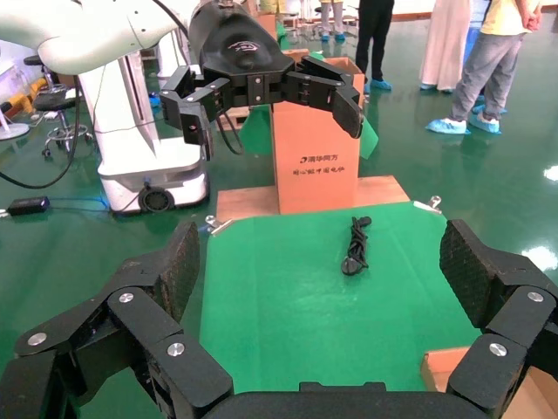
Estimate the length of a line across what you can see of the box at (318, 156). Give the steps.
Physical size ≈ 31.5 cm
Edges: (274, 158), (358, 155)
Apparent size = √((358 − 274)² + (158 − 155)²) = 84 px
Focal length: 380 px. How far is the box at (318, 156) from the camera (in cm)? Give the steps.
Distance = focal length × physical size ÷ apparent size = 380 × 31.5 ÷ 84 = 142.5 cm
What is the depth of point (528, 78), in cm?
332.2
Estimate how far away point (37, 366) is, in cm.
7.8
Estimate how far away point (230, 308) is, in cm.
76.4
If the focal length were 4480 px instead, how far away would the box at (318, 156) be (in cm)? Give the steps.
Distance = focal length × physical size ÷ apparent size = 4480 × 31.5 ÷ 84 = 1680.0 cm
